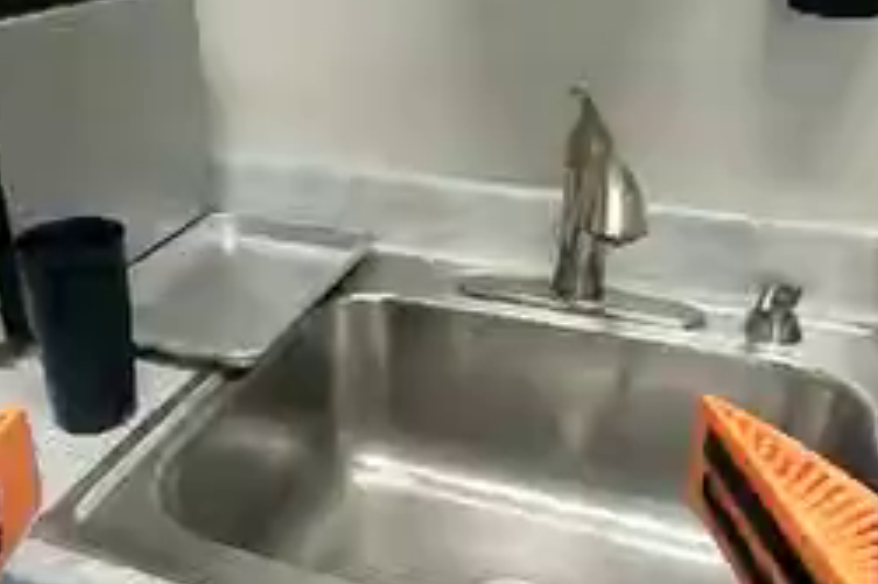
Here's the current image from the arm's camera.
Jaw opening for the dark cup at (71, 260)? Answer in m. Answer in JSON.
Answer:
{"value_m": 0.079}
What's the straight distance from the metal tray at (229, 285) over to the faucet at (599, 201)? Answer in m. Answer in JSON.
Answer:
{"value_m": 0.420}
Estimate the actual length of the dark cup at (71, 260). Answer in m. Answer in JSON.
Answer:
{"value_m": 0.183}
